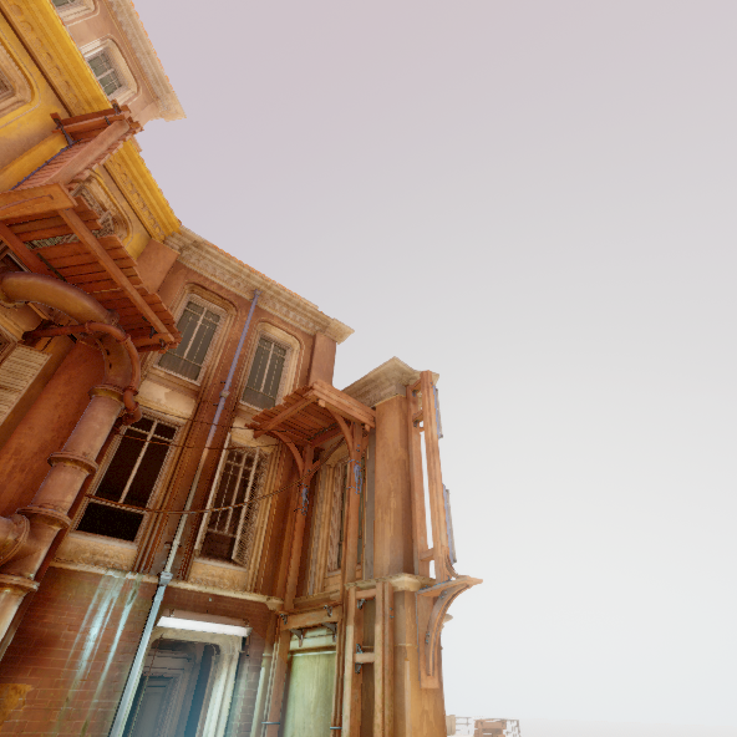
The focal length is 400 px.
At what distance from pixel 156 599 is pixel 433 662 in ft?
15.6

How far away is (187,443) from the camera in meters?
8.97

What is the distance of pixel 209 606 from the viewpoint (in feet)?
24.8

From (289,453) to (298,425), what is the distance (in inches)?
37.4

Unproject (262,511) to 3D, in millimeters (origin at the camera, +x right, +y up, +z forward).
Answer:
(-2505, -3325, 9412)

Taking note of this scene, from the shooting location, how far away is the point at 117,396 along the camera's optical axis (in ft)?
24.8

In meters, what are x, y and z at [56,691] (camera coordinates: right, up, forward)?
(-4.49, -4.63, 5.84)

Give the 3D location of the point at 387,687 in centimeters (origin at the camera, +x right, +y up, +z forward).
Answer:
(27, -455, 580)

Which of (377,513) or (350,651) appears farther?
(377,513)

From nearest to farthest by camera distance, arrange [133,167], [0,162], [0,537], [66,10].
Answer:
1. [0,537]
2. [0,162]
3. [133,167]
4. [66,10]

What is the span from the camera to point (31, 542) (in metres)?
5.83

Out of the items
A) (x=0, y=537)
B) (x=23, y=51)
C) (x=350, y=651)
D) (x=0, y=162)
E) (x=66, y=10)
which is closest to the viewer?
(x=0, y=537)

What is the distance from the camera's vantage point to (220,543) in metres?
18.4

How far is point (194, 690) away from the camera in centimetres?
883

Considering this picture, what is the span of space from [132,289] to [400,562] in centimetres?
700

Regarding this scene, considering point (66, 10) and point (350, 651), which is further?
point (66, 10)

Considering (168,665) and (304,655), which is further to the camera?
(168,665)

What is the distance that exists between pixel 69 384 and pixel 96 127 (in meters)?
5.29

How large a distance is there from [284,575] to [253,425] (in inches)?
139

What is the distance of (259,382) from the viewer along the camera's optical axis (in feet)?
37.9

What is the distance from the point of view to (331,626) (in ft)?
23.6

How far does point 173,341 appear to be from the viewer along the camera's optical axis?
8301mm

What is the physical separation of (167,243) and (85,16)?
7.77 m
